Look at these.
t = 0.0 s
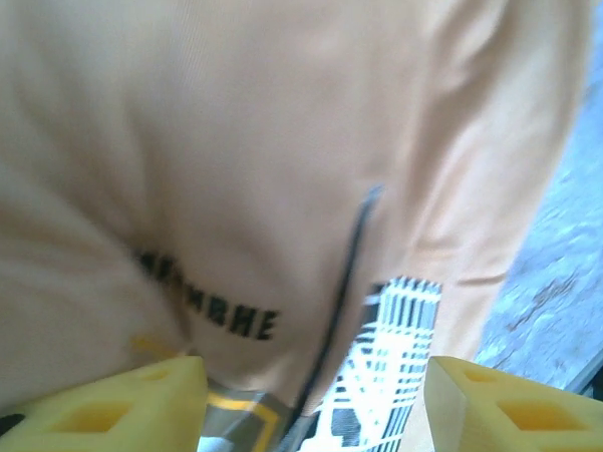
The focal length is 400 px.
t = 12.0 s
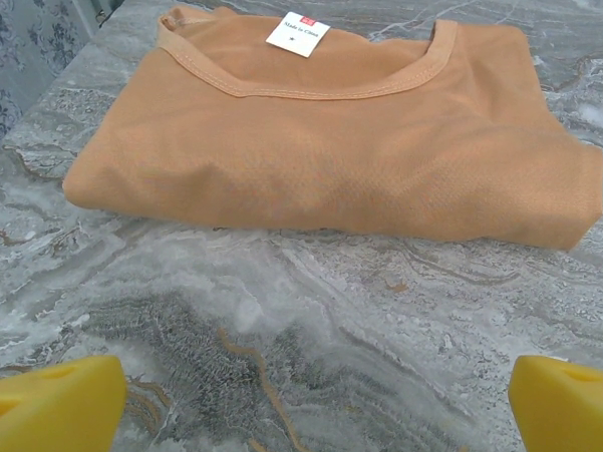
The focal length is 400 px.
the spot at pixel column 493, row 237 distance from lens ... 0.173 metres.
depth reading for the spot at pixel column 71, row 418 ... 0.077 metres.
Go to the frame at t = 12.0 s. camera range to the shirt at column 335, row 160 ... 0.168 metres.
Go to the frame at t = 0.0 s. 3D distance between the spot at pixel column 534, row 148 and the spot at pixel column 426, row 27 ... 0.088 metres.
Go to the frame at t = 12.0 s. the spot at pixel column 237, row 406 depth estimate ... 0.146 metres.
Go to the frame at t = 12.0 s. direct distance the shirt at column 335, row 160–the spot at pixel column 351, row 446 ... 0.110 metres.
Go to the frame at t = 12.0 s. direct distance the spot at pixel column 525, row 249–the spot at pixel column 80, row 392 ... 0.182 metres.
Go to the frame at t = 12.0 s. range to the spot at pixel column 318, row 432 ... 0.139 metres.
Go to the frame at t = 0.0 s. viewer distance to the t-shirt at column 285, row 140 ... 0.117 metres.
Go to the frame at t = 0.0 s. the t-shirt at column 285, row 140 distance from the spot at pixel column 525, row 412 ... 0.088 metres.
